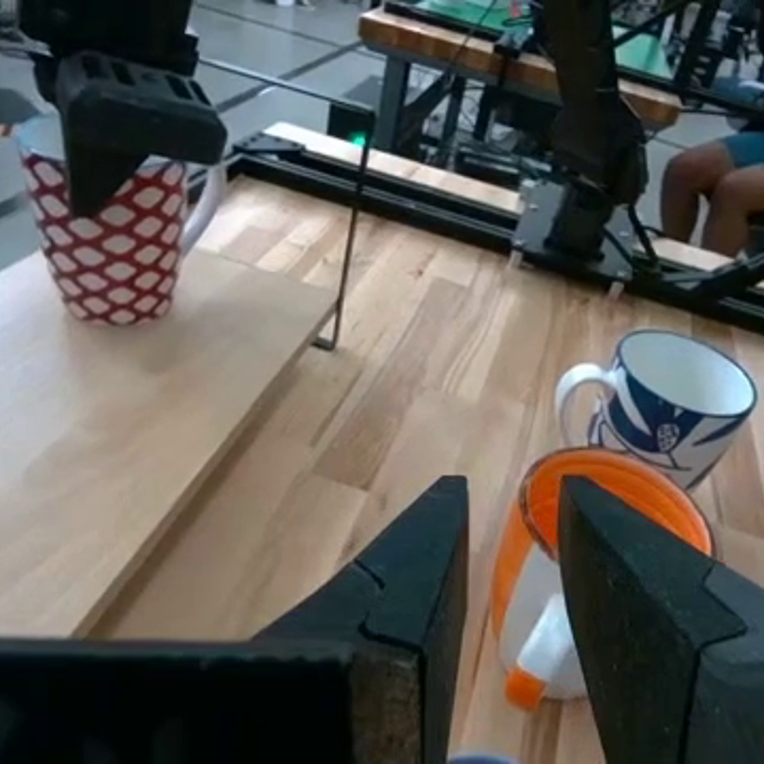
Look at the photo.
In a list sorted by increasing x-coordinate, would an object exactly at the image centre come before or after the blue mug at (701,410)? Before.
Answer false or true: the orange mug at (527,540) is to the right of the blue mug at (701,410). False.
